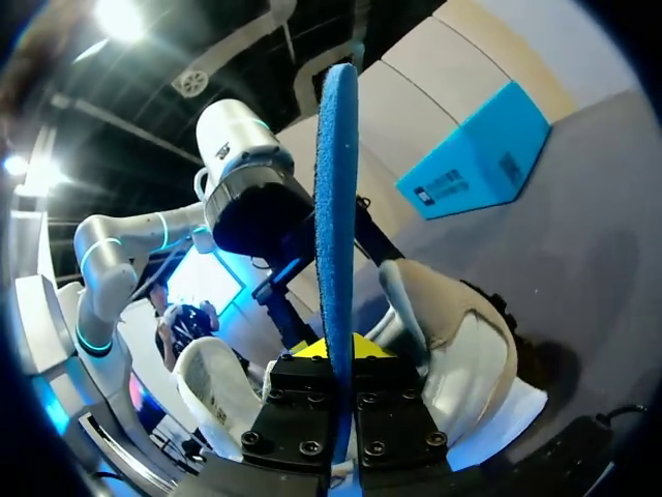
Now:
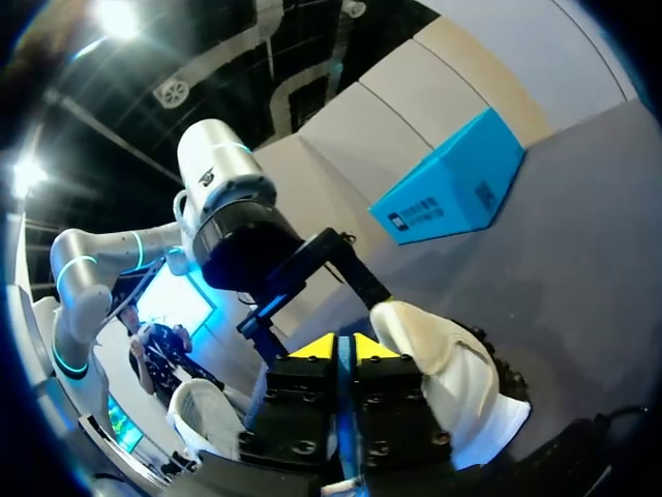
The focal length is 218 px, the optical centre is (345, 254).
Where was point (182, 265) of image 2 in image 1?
[208, 243]
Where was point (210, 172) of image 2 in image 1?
[226, 146]
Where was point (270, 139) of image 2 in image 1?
[297, 119]
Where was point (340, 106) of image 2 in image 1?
[365, 84]
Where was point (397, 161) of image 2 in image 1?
[425, 138]
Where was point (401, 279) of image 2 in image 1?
[426, 252]
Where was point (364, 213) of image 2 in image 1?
[391, 189]
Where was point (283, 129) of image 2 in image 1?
[309, 110]
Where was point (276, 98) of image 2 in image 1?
[299, 80]
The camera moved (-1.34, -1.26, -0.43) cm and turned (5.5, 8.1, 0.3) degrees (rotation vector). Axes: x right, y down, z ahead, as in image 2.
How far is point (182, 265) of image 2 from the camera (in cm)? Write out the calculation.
In image 1: (208, 243)
Lens distortion: too large to triangulate
Depth by eye ~ 52.3 cm
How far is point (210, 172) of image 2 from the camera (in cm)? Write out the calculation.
In image 1: (226, 146)
Lens distortion: too large to triangulate
Depth by eye ~ 18.3 cm
